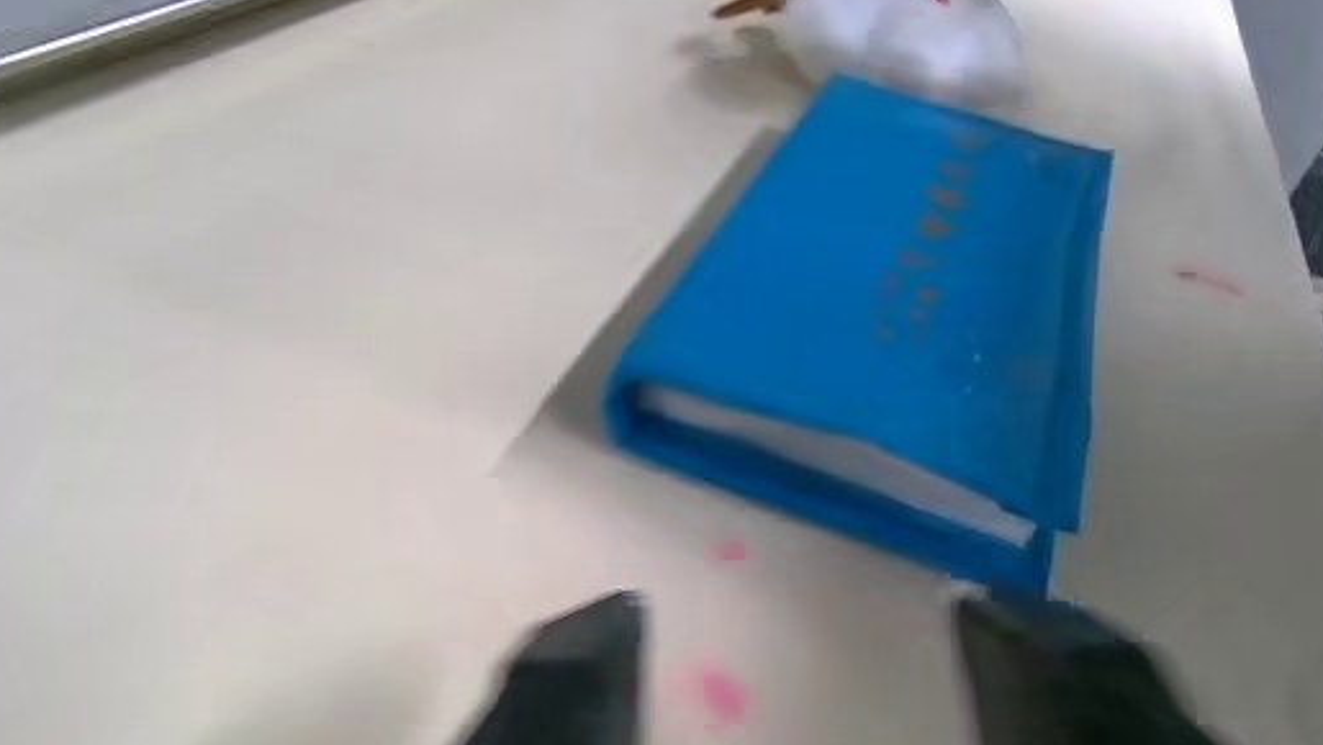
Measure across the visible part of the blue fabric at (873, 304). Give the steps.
Physical span ≈ 8.3 cm
Edges: (708, 243), (1091, 386)
Apparent span = √((1091 - 708)² + (386 - 243)²) = 409 px
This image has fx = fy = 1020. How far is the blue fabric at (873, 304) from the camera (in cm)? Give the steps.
Depth = focal length · physical span / apparent span = 1020 · 8.3 / 409 = 20.7 cm
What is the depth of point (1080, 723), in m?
0.074
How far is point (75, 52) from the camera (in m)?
0.238
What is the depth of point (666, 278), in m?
0.227
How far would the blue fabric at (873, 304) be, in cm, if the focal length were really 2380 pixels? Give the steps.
Depth = focal length · physical span / apparent span = 2380 · 8.3 / 409 = 48.3 cm
